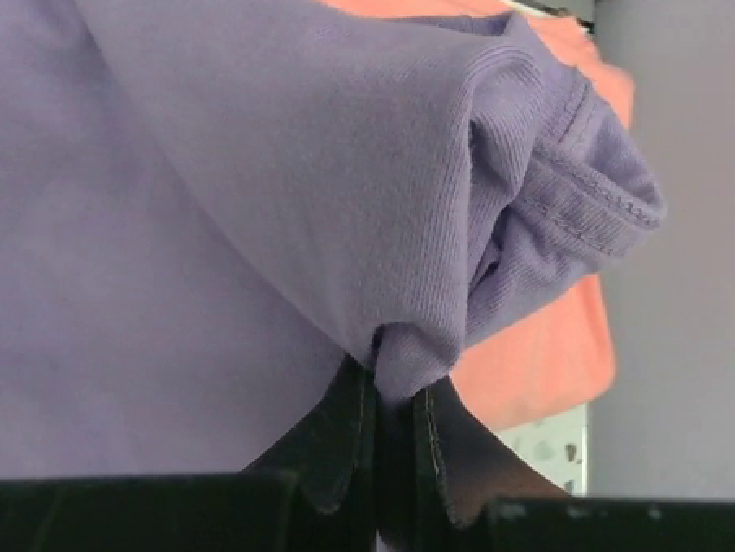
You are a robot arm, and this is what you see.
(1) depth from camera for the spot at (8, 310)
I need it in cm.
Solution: Maybe 18.2 cm.
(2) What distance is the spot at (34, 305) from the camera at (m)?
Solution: 0.182 m or so.
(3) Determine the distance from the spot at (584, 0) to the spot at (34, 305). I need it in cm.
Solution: The distance is about 41.5 cm.
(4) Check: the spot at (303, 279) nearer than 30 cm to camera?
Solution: Yes.
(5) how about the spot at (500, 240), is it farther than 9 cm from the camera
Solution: Yes.
